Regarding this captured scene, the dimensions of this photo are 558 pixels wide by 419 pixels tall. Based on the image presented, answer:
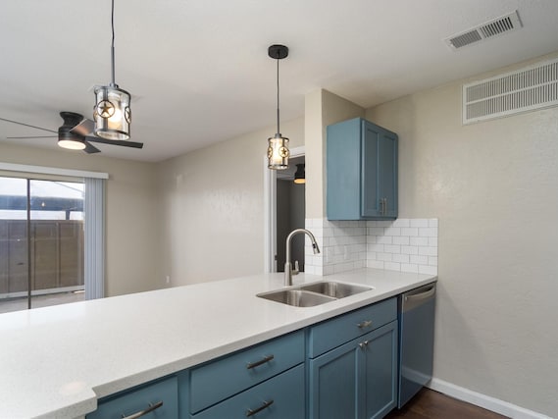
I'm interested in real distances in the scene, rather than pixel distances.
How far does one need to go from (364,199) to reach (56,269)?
496 centimetres

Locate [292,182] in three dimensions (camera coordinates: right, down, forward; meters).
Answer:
(0.27, -0.54, 6.09)

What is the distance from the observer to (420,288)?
7.71ft

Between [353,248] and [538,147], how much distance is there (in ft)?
5.05

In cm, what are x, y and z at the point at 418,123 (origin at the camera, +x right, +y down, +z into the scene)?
(121, -75, 270)

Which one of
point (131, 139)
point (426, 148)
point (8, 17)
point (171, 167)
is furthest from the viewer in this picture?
point (171, 167)

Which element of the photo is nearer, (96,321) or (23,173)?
(96,321)

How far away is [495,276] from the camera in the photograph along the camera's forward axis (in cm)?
226

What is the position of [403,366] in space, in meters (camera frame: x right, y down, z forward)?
(0.86, 1.09, 2.15)

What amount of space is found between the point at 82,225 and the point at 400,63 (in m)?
5.16

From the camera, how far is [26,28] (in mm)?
1834

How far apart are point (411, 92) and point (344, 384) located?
2.36 meters

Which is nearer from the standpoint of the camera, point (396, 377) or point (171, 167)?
point (396, 377)

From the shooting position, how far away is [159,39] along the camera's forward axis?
1953 mm

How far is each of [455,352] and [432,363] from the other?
21 cm

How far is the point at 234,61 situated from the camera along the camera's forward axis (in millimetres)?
2216

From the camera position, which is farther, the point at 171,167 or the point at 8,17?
the point at 171,167

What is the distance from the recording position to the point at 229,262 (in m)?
4.18

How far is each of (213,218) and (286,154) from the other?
8.71ft

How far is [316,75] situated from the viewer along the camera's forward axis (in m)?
2.40

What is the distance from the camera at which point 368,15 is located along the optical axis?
1.72 metres

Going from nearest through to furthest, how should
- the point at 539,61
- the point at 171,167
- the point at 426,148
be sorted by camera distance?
1. the point at 539,61
2. the point at 426,148
3. the point at 171,167

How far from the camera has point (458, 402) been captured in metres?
2.33
